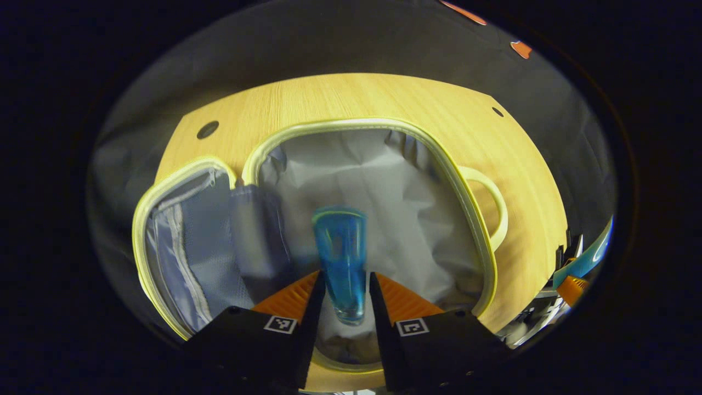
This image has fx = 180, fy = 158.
the point at (408, 302) z distance from camera (centimetres): 8.8
the point at (446, 152) z-depth (centimetres): 17.9
direct distance the point at (446, 152)–the point at (408, 302) (centimetres): 18.2
the point at (457, 112) depth (from camera) (centimetres): 31.7
the point at (440, 246) depth (centimetres): 18.2
direct distance the point at (469, 278)–the point at (446, 214) (centimetres): 9.7
depth reading for the point at (447, 266) (centimetres): 17.3
